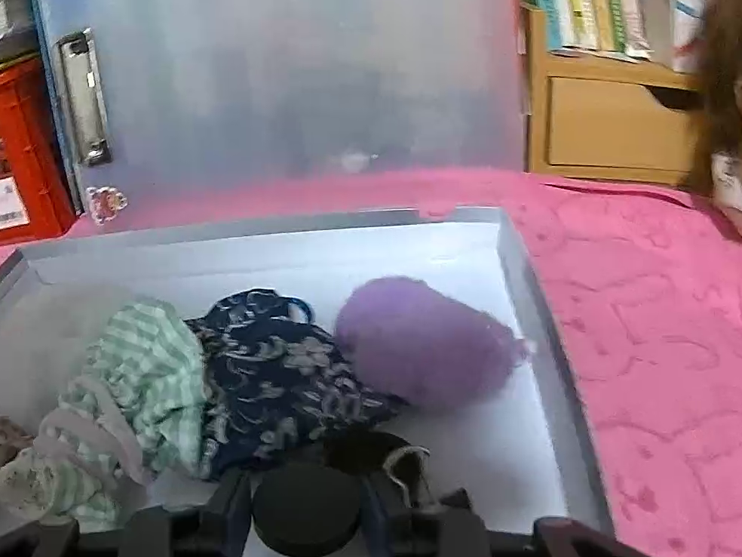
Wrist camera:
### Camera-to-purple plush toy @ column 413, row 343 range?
20.3 cm, roughly.

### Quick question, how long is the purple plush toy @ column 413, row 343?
Estimated 7.0 cm.

